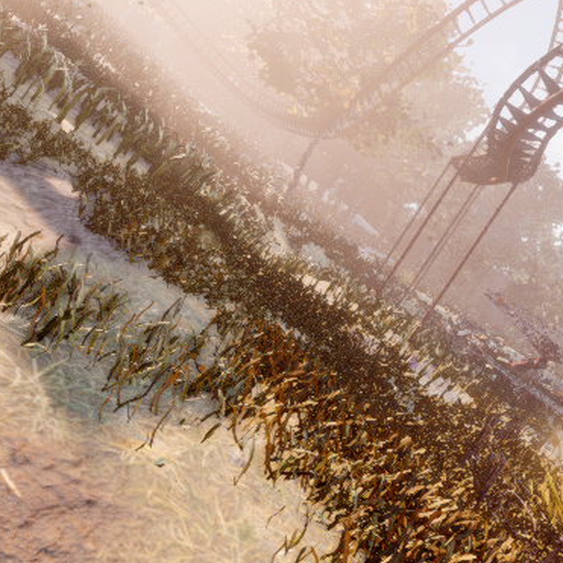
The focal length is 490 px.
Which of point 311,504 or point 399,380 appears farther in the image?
point 399,380

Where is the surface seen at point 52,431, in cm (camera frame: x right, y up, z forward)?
(-128, -84, 291)

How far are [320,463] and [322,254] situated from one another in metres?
23.4

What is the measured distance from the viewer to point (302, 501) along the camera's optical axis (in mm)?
3402

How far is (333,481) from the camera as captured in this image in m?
3.73

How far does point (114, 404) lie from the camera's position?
344cm

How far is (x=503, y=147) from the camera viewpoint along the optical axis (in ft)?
61.9

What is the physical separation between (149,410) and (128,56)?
34287 mm

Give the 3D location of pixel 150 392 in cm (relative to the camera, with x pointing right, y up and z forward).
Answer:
(-97, -83, 382)

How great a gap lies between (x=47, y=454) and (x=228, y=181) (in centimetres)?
2239

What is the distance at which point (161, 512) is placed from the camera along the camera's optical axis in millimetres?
2798

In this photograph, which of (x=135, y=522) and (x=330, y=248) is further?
(x=330, y=248)

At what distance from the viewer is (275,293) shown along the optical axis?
480 inches

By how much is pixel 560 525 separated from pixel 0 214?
1039 cm

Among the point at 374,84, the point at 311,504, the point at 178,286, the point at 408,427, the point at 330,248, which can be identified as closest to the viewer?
the point at 311,504

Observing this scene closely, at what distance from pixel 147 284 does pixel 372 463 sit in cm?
321

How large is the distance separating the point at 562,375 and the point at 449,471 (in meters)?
50.1

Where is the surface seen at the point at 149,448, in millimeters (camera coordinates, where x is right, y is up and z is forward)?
(-822, -1054, 3223)

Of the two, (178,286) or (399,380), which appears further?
(399,380)

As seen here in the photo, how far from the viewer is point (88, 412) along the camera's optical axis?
323 centimetres

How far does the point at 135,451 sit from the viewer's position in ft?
10.2

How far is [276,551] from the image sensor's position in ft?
9.26

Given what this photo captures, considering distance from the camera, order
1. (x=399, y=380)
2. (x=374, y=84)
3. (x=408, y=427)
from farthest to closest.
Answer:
1. (x=374, y=84)
2. (x=399, y=380)
3. (x=408, y=427)
